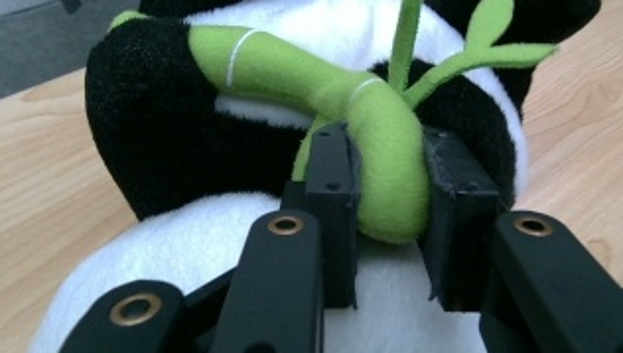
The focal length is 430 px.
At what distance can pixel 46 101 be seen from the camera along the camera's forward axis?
0.816 ft

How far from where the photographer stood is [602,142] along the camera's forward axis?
0.230 meters

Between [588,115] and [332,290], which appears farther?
[588,115]

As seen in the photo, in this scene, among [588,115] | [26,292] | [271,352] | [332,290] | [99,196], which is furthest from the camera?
[588,115]

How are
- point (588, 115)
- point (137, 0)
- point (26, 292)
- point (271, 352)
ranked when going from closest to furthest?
point (271, 352), point (26, 292), point (588, 115), point (137, 0)

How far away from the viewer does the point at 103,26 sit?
125.8 centimetres

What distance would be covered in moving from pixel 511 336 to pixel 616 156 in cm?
20.9

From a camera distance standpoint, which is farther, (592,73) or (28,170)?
(592,73)

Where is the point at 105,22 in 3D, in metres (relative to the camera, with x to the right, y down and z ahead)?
(-0.606, -0.455, 1.268)

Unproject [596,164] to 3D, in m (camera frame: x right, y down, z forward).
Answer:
(0.156, -0.006, 0.223)

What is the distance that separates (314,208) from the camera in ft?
0.252

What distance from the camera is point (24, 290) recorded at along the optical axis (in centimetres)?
19.1

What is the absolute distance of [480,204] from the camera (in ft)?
0.247

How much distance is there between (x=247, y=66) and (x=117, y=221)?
0.124 meters

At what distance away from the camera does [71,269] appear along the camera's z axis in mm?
196

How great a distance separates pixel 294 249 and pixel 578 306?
0.131 ft

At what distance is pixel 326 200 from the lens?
0.249 ft

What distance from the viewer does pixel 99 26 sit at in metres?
1.259

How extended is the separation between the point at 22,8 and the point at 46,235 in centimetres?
142.4

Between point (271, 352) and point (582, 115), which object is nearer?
point (271, 352)

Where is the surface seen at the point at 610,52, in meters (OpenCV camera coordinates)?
(0.200, -0.083, 0.268)

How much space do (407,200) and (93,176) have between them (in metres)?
0.186

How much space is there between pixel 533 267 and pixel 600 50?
0.280 m
